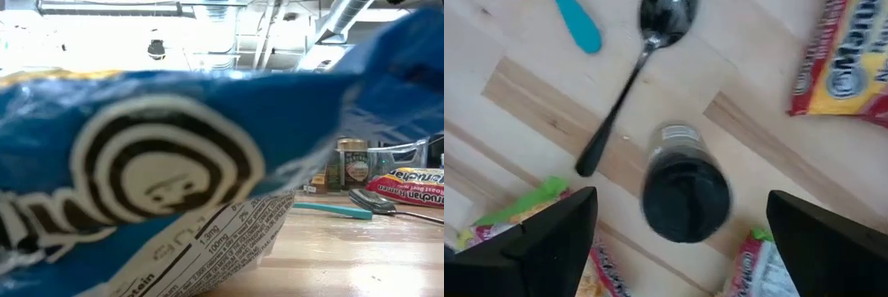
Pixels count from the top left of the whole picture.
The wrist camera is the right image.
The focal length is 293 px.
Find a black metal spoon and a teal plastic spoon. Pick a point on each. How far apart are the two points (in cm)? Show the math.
Black metal spoon: pixel (638, 68), depth ≈ 22.3 cm
Teal plastic spoon: pixel (575, 21), depth ≈ 20.9 cm
Difference in the image plane ≈ 5.4 cm
Depth difference = 22.3 - 20.9 = 1.4 cm
Distance = √(difference in the image plane² + depth difference²) = √(5.4² + 1.4²) = 5.6 cm
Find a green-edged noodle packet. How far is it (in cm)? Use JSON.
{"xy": [536, 200], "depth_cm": 22.3}
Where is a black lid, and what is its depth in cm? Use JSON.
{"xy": [684, 188], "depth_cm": 13.6}
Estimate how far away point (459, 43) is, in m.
0.220
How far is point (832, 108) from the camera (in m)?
0.205
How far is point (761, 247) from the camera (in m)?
0.235
